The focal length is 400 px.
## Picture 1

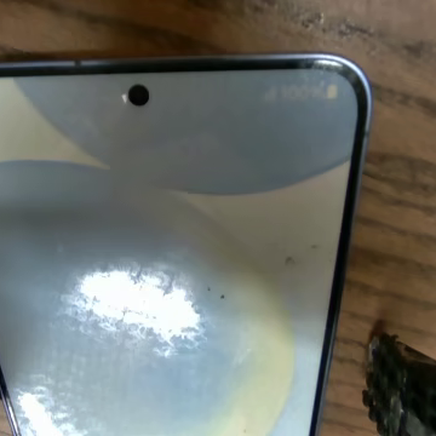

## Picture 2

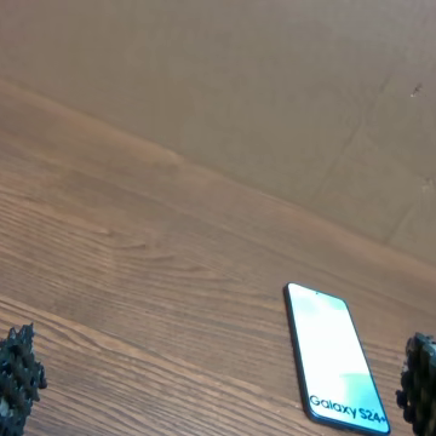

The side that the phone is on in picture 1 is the left.
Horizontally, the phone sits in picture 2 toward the right.
